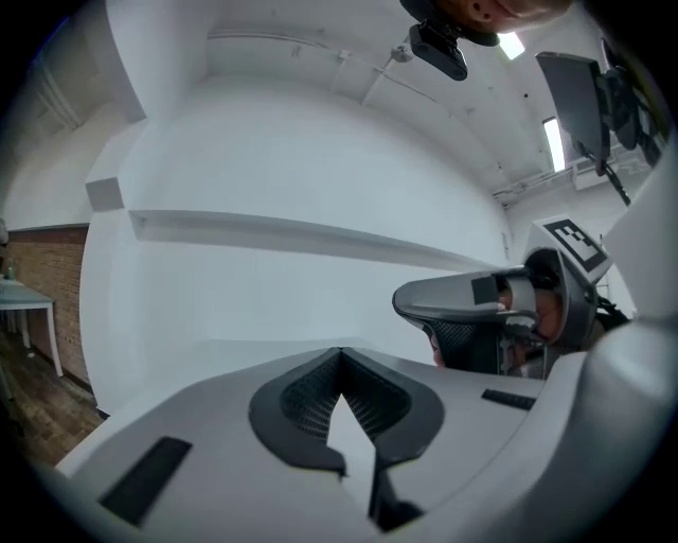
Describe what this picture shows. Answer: A fisheye view from a gripper shows a white-walled room with a long ledge, a second hand-held gripper on the right, and a table by a brick wall on the left.
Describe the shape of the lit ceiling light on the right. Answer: It is a long, narrow rectangle.
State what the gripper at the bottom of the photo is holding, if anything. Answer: The gripper doesn't appear to be holding anything.
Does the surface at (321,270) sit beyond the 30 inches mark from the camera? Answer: No
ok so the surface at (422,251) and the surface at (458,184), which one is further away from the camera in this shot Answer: The surface at (458,184)
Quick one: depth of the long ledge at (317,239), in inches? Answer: 22.2 inches
